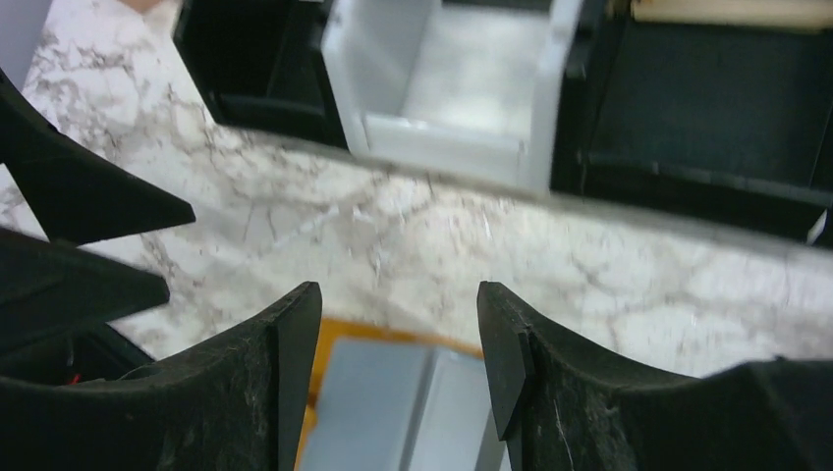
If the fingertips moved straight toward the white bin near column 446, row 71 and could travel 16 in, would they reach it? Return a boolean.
True

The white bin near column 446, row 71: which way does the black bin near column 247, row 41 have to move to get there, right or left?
Right.

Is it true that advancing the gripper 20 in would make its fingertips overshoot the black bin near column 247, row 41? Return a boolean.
True

